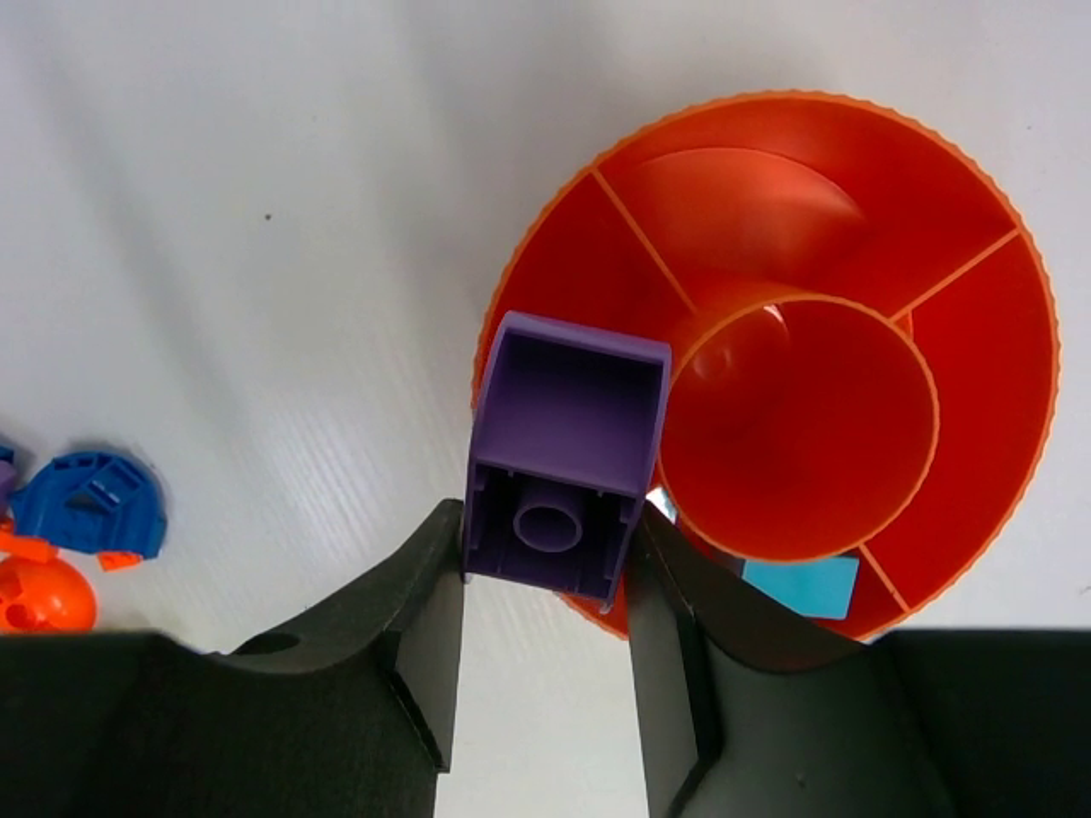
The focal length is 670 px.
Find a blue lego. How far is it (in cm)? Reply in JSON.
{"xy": [92, 501], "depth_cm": 26.3}
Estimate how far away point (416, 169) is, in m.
0.244
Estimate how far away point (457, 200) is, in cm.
24.7
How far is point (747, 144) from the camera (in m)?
0.210
